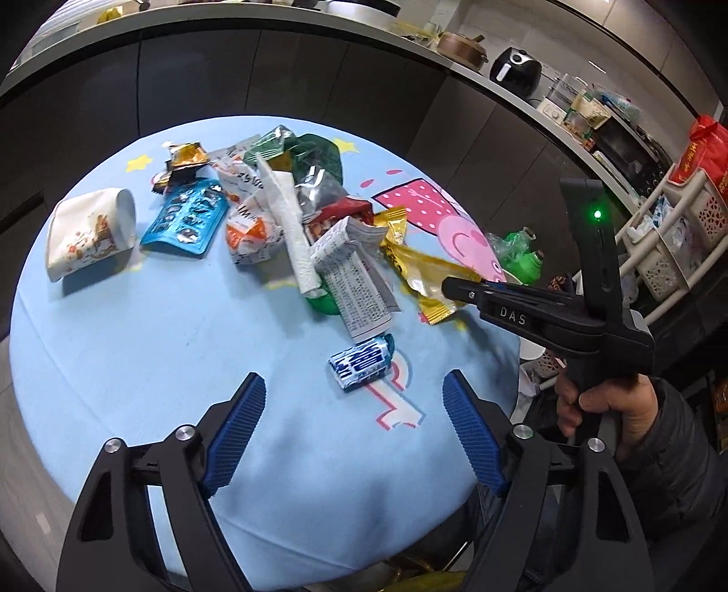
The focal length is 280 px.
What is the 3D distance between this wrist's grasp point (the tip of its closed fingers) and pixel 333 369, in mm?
57

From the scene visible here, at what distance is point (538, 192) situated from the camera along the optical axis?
1.038 m

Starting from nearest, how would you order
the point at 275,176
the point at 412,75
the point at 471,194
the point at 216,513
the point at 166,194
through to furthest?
the point at 216,513, the point at 275,176, the point at 166,194, the point at 412,75, the point at 471,194

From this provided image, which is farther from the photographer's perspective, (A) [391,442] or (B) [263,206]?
(B) [263,206]

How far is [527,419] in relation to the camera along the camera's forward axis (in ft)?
2.904

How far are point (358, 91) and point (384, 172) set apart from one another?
0.837 m

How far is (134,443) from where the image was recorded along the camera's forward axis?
0.366 ft

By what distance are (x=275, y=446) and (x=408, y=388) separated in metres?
0.101

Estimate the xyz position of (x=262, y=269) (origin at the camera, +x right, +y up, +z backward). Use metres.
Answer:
(-0.075, 0.029, -0.212)

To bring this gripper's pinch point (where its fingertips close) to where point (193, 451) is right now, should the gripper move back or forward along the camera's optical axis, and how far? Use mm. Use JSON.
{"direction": "back", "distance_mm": 67}

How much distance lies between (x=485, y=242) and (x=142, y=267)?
388 millimetres

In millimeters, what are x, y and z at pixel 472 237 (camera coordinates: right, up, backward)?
(149, 90, -333)

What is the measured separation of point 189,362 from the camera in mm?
155

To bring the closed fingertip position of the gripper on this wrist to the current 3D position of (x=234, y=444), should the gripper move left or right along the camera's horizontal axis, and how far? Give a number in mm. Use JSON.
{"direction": "left", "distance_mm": 40}

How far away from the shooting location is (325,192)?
0.719ft

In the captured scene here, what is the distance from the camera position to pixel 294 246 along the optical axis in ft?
0.576

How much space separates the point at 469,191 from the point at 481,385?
138.8 cm

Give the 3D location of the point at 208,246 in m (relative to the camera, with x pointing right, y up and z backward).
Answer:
(-0.124, 0.050, -0.207)

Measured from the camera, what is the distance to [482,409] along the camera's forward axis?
84 millimetres

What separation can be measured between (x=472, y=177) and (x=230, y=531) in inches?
61.29

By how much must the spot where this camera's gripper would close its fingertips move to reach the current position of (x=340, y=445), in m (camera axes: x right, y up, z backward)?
(-0.010, -0.050, -0.026)

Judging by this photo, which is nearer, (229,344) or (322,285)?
(229,344)

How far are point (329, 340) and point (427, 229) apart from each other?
0.191m

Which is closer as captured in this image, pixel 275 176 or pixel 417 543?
pixel 417 543

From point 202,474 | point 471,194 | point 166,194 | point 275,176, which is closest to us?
point 202,474

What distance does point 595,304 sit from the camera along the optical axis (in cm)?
11.6

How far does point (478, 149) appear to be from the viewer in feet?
3.793
